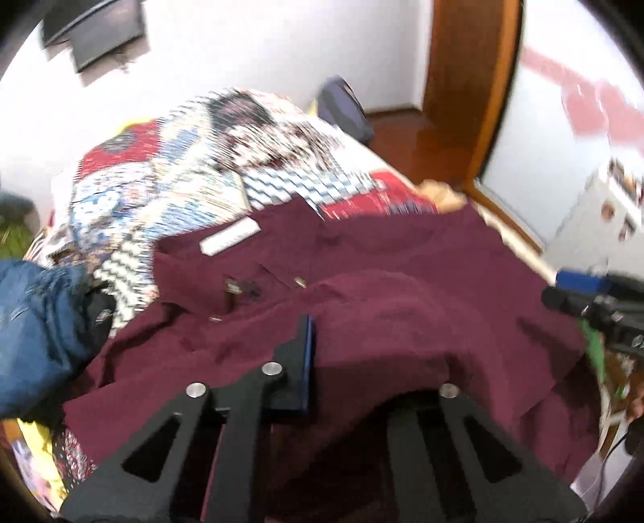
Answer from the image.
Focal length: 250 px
How much distance separates the camera from the point at (323, 107)?
Options: 0.30 m | 1.29 m | 0.79 m | 0.49 m
Answer: 1.29 m
depth of the point at (411, 67)
Options: 1.46 m | 2.79 m | 0.76 m | 5.32 m
Answer: 1.46 m
Distance of the point at (384, 340) from camera < 0.04 m?
Options: Yes | No
Answer: No
In this picture, how far from the camera is the point at (396, 71)?
Options: 6.40 m | 3.04 m | 1.44 m | 13.48 m
Answer: 1.44 m
What's the spatial distance between the point at (323, 107) and the point at (411, 67)?
Options: 1.54 m | 0.97 m
Answer: 0.97 m
